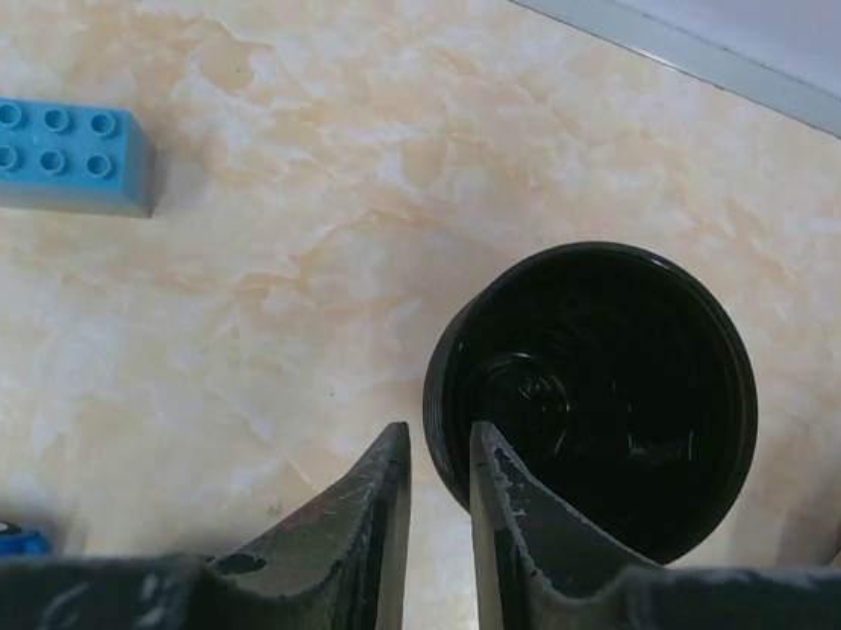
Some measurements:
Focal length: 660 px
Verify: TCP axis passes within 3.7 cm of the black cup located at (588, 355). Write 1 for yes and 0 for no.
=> 0
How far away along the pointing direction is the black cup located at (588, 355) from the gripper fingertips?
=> 0.073 m
